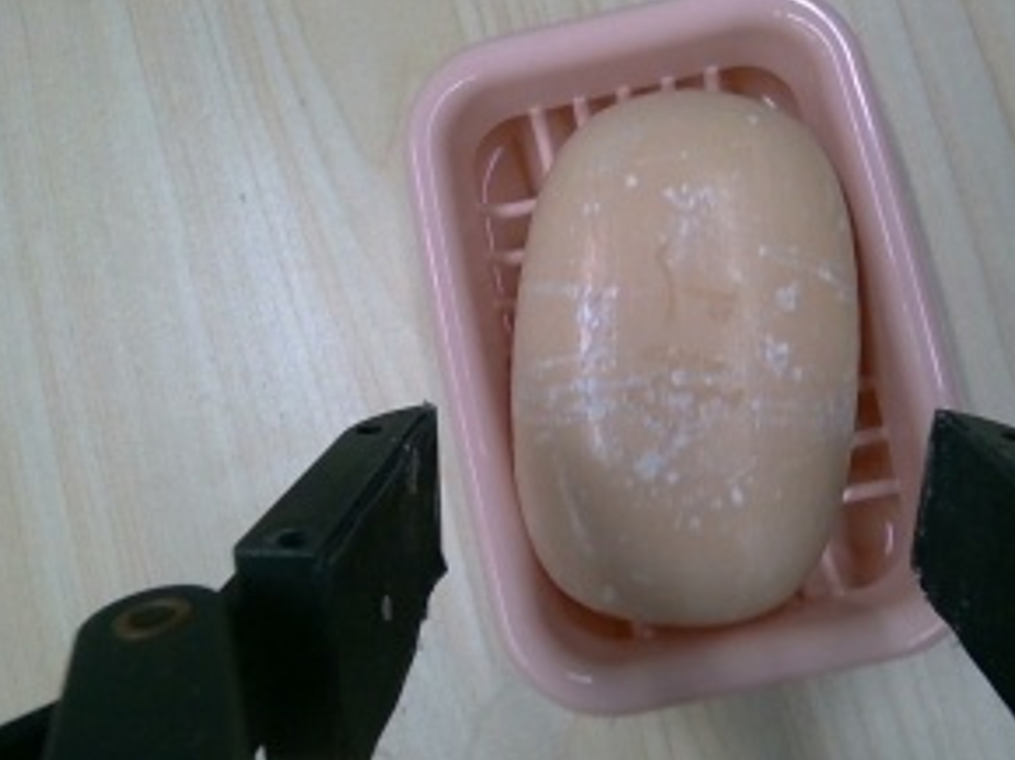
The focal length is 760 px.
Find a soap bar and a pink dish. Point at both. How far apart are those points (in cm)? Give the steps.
Soap bar: at (684, 327), depth ~ 12.1 cm
Pink dish: at (750, 40), depth ~ 14.0 cm
Difference across the image ~ 5.7 cm
Depth difference = 14.0 - 12.1 = 1.9 cm
Total distance = sqrt(difference across the image**2 + depth difference**2) = sqrt(5.7**2 + 1.9**2) = 6.0 cm
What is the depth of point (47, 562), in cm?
16.8
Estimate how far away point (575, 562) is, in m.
0.12
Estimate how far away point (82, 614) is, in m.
0.17
